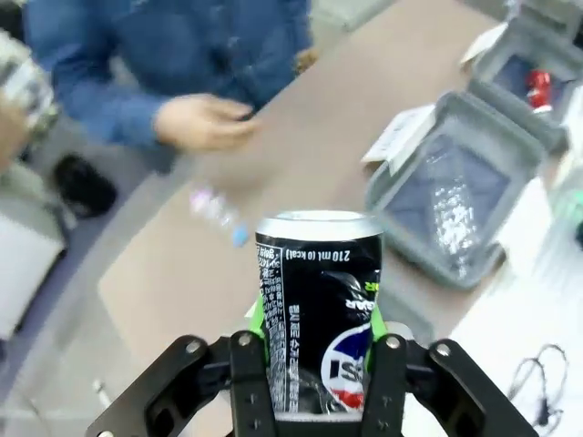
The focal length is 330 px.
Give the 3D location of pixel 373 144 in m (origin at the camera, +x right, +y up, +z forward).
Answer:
(0.152, 0.145, 0.584)

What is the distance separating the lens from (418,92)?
64.7 centimetres

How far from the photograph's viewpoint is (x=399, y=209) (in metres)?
0.566

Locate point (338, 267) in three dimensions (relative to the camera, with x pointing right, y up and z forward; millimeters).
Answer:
(16, -14, 108)

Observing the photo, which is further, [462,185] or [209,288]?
[209,288]

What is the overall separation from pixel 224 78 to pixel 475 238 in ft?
1.990

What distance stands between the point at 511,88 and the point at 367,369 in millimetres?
753

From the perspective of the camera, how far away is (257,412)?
0.255ft

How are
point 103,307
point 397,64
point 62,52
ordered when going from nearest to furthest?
point 62,52
point 397,64
point 103,307

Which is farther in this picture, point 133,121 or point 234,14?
point 234,14

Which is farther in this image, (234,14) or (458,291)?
(234,14)

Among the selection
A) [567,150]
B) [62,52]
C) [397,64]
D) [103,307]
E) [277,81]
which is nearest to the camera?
[62,52]

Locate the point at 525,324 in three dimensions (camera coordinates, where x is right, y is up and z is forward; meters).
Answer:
(0.409, -0.177, 0.457)

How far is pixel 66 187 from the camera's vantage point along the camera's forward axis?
159.9 cm

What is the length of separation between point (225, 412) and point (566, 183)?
0.797 metres

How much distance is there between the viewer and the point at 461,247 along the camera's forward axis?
0.509m

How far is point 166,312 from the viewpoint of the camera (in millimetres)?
614

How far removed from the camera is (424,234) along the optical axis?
0.535m

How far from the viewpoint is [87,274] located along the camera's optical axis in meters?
1.801

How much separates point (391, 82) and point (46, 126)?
2.118 m

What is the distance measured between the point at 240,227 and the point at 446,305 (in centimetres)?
40.4

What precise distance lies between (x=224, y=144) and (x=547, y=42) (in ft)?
2.492

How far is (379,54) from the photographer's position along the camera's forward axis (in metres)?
0.714
